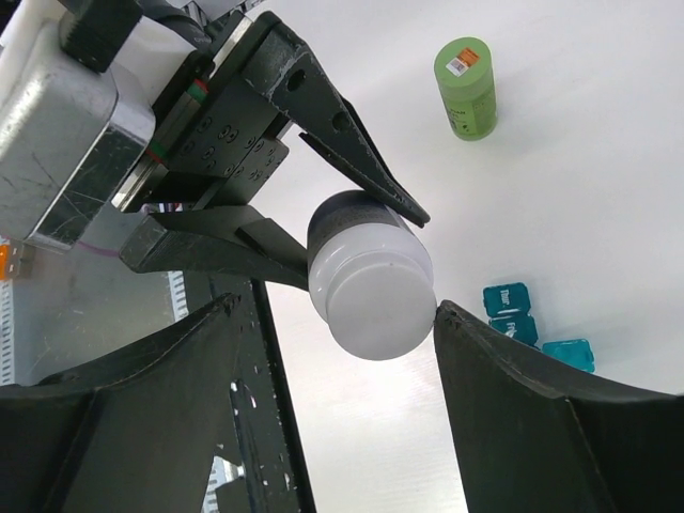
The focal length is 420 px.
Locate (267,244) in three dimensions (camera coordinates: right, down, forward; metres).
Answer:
(-0.035, -0.006, 0.196)

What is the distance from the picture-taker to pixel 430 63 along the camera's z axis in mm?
495

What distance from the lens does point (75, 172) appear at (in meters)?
0.09

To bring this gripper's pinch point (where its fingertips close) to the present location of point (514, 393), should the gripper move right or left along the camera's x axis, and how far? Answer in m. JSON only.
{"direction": "right", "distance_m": 0.035}

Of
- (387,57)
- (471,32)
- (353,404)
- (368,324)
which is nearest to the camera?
(368,324)

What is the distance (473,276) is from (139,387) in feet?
1.28

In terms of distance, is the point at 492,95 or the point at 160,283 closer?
the point at 492,95

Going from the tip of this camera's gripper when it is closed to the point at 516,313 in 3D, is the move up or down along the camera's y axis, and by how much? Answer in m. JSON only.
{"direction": "down", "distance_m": 0.035}

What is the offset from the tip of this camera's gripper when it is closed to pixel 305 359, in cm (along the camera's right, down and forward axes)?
(-4.1, 10.1, 33.2)

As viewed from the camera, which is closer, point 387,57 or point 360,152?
point 360,152

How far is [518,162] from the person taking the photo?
0.43 m

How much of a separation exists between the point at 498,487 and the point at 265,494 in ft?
1.49

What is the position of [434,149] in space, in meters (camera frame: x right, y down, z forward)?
(0.102, -0.121, 0.471)

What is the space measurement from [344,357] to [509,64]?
0.37 m

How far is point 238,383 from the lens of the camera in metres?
0.51

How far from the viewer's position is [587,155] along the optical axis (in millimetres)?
408

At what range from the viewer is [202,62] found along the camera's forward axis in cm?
13.4

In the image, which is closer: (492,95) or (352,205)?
(352,205)

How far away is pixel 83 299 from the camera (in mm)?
642

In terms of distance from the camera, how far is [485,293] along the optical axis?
1.311 feet

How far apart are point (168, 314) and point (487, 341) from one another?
1.796 ft

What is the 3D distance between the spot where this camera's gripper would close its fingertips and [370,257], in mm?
22

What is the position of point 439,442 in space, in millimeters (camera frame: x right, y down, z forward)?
(94, 183, 408)

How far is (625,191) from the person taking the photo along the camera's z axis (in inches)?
15.31

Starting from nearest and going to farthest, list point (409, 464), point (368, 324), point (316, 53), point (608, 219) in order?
point (368, 324) < point (608, 219) < point (409, 464) < point (316, 53)

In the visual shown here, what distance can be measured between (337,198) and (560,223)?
0.962 ft

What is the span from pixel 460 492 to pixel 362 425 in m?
0.11
